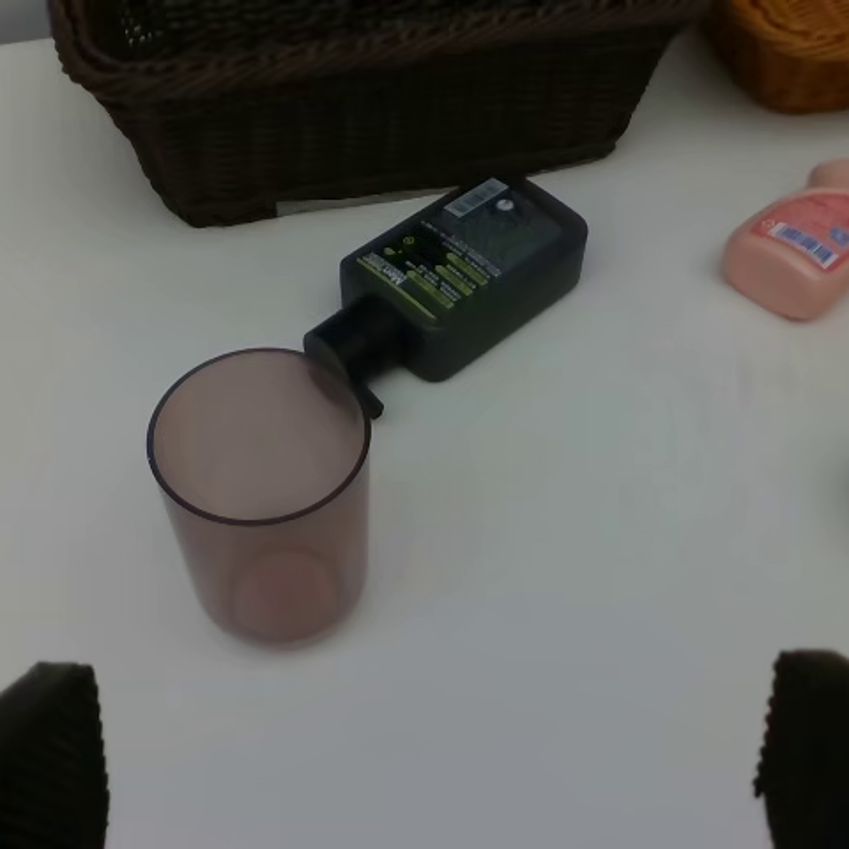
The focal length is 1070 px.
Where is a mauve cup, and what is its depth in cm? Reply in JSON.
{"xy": [260, 434], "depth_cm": 37.6}
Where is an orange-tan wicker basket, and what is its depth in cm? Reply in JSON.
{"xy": [803, 53], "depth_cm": 53.5}
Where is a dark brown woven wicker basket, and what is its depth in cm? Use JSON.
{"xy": [253, 105], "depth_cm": 46.7}
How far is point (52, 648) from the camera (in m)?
0.393
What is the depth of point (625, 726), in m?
0.376
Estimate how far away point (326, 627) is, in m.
0.389
